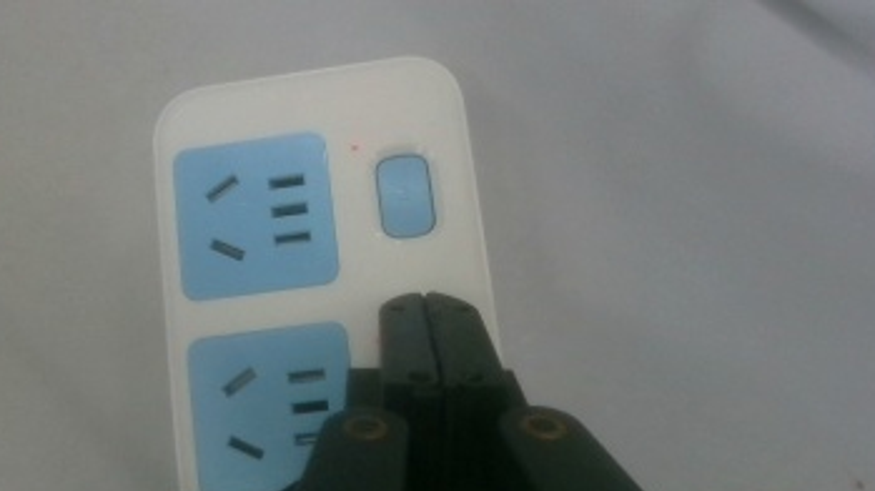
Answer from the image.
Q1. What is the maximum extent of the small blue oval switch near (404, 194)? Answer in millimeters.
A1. ~18mm

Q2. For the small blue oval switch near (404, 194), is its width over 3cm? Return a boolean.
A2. False

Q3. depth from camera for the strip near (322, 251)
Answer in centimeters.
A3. ~11.6cm

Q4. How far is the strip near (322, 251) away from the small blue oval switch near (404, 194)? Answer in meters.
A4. ~0.021m

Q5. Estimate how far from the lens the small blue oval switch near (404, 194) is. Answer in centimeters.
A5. ~11.6cm

